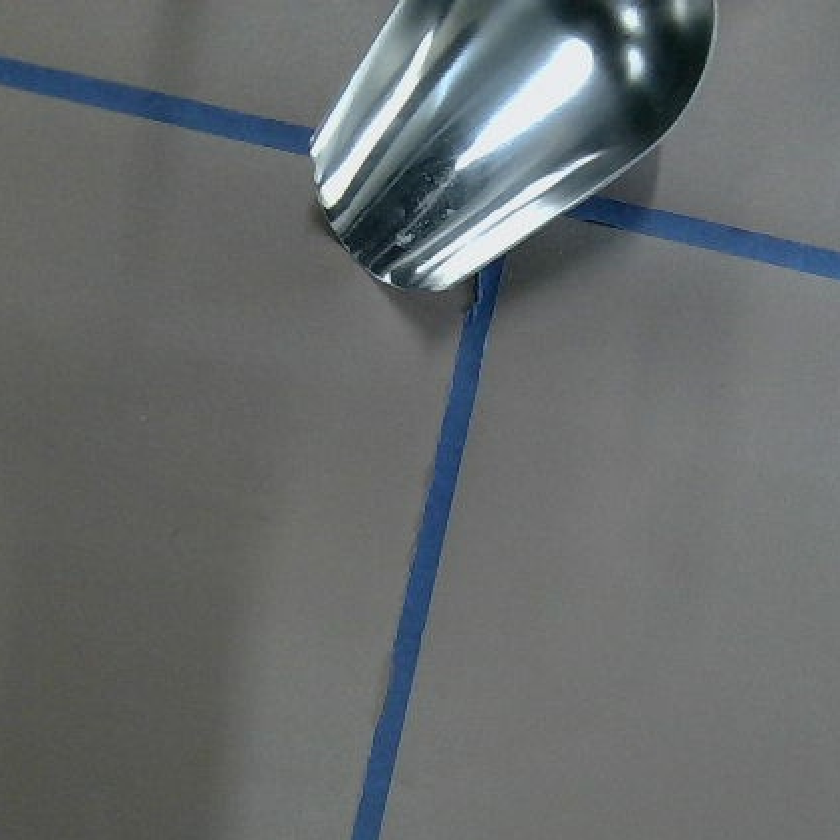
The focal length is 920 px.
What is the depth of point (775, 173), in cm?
34.6
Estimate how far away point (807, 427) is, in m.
0.352
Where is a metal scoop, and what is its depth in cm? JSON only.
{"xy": [495, 130], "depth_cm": 31.3}
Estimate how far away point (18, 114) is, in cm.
32.9
